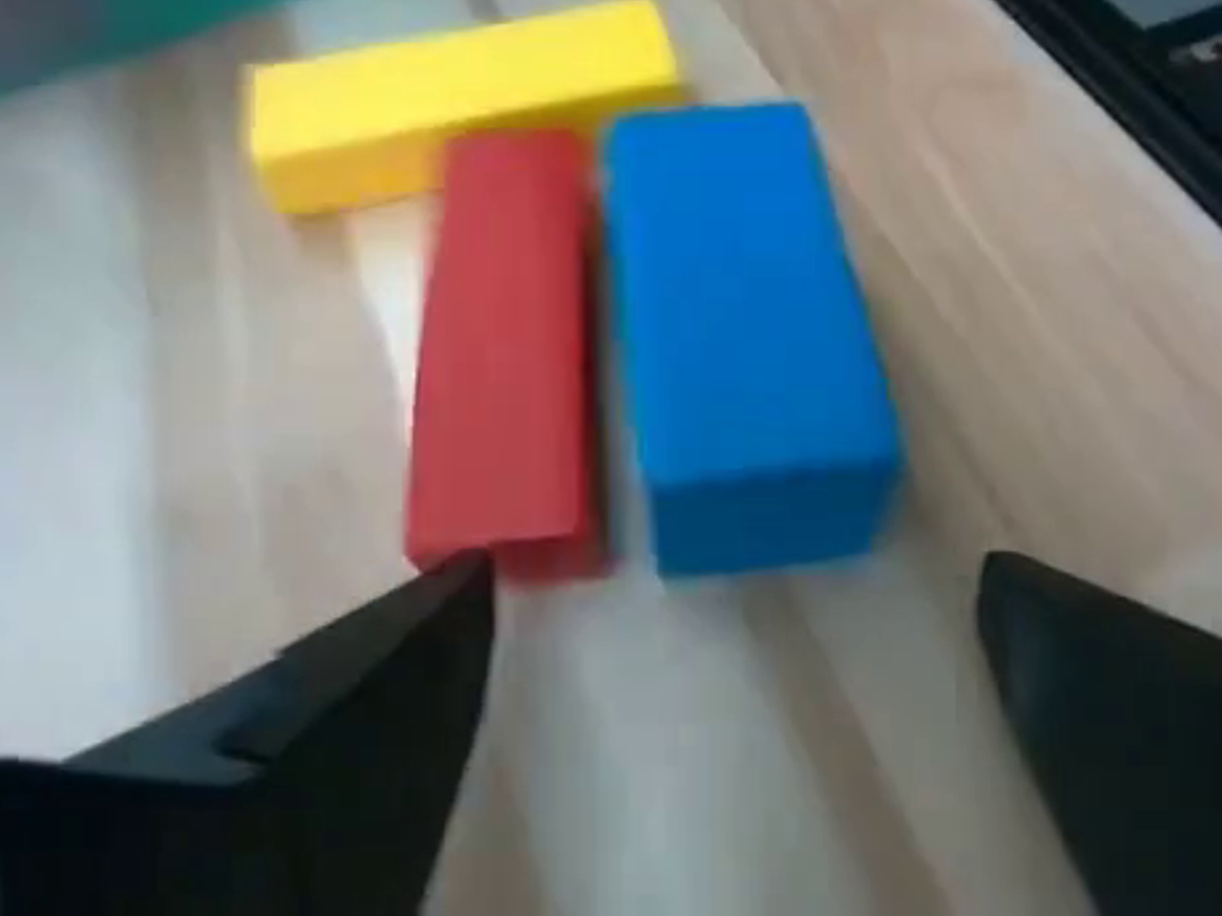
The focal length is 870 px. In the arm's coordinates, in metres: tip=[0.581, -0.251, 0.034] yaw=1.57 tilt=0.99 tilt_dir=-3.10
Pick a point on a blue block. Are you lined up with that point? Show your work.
Blue block: at (741, 331)
Going straight down, the gripper lands at: (745, 596)
Offset right in the picture ≈ 0.000 m
Offset up in the picture ≈ 0.022 m
Picture right, in the arm's axes = (cos(yaw), sin(yaw)) = (cos(1.57), sin(1.57)) = (0.001, 1.000)
Picture up, in the arm's axes = (-sin(yaw), cos(yaw)) = (-1.000, 0.001)
Move = offset right · picture right + offset up · picture up = 0.000 · (0.001, 1.000) + 0.022 · (-1.000, 0.001) = (-0.022, 0.000) m
New position = tip + move = (0.581, -0.251) + (-0.022, 0.000) = (0.559, -0.251) m
Length of the move = √((-0.022)² + 0.000²) = 0.022 m
Lined up (within 0.02 m)? 0.022 ≥ 0.02, so no
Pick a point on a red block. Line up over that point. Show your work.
Red block: at (501, 342)
Going straight down, the gripper lands at: (745, 596)
Offset right in the picture ≈ -0.033 m
Offset up in the picture ≈ 0.034 m
Picture right, in the arm's axes = (cos(yaw), sin(yaw)) = (cos(1.57), sin(1.57)) = (0.001, 1.000)
Picture up, in the arm's axes = (-sin(yaw), cos(yaw)) = (-1.000, 0.001)
Move = offset right · picture right + offset up · picture up = -0.033 · (0.001, 1.000) + 0.034 · (-1.000, 0.001) = (-0.034, -0.033) m
New position = tip + move = (0.581, -0.251) + (-0.034, -0.033) = (0.547, -0.284) m
Length of the move = √((-0.034)² + (-0.033)²) = 0.047 m
Lined up before the move (within 0.02 m)? 0.047 ≥ 0.02, so no
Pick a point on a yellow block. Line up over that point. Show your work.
Yellow block: at (464, 99)
Going straight down, the gripper lands at: (745, 596)
Offset right in the picture ≈ -0.044 m
Offset up in the picture ≈ 0.085 m
Picture right, in the arm's axes = (cos(yaw), sin(yaw)) = (cos(1.57), sin(1.57)) = (0.001, 1.000)
Picture up, in the arm's axes = (-sin(yaw), cos(yaw)) = (-1.000, 0.001)
Move = offset right · picture right + offset up · picture up = -0.044 · (0.001, 1.000) + 0.085 · (-1.000, 0.001) = (-0.085, -0.044) m
New position = tip + move = (0.581, -0.251) + (-0.085, -0.044) = (0.496, -0.295) m
Length of the move = √((-0.085)² + (-0.044)²) = 0.096 m
Lined up before the move (within 0.02 m)? 0.096 ≥ 0.02, so no
